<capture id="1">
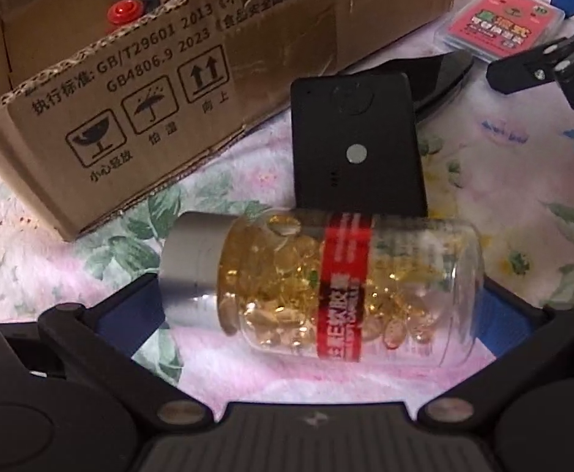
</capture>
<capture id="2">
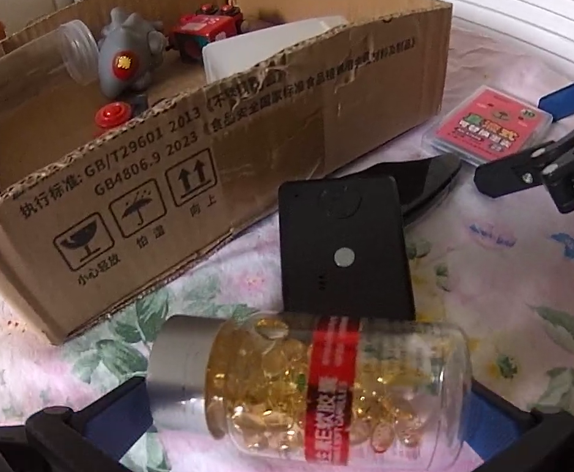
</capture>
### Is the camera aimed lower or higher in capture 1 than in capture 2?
Lower.

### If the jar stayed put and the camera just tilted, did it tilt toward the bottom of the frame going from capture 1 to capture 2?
No.

